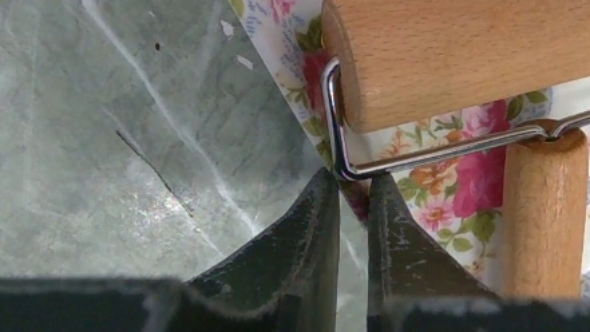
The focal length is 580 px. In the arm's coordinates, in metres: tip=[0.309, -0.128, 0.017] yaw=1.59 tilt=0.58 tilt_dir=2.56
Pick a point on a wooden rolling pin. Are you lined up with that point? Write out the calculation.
Wooden rolling pin: at (448, 40)
Where the gripper would land: (349, 167)
Error right in the picture: about 0.010 m
Error up in the picture: about 0.045 m
Picture right, in the arm's axes = (cos(yaw), sin(yaw)) = (cos(1.59), sin(1.59)) = (-0.019, 1.000)
Picture up, in the arm's axes = (-sin(yaw), cos(yaw)) = (-1.000, -0.019)
Move = error right * picture right + error up * picture up = 0.010 * (-0.019, 1.000) + 0.045 * (-1.000, -0.019) = (-0.045, 0.009) m
Goal = tip + move = (0.309, -0.128) + (-0.045, 0.009) = (0.264, -0.119) m
Distance to move = sqrt((-0.045)^2 + 0.009^2) = 0.046 m
Lined up (within 0.02 m)? 0.046 >= 0.02, so no
